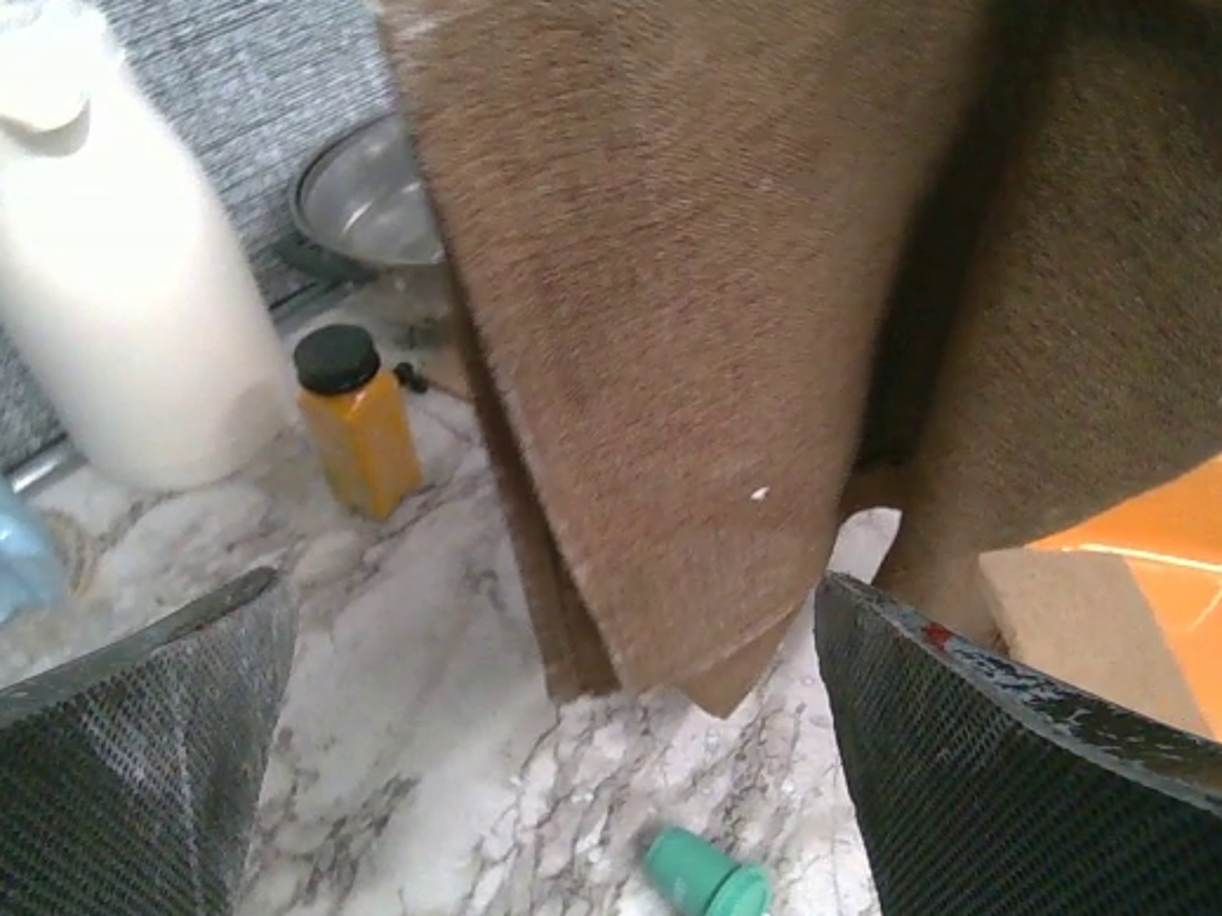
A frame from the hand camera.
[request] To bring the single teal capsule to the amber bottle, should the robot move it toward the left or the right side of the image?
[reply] left
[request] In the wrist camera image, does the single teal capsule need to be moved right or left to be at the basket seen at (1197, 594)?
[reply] right
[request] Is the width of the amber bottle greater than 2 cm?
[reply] yes
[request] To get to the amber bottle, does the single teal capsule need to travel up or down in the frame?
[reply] up
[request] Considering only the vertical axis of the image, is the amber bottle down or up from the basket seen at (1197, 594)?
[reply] up
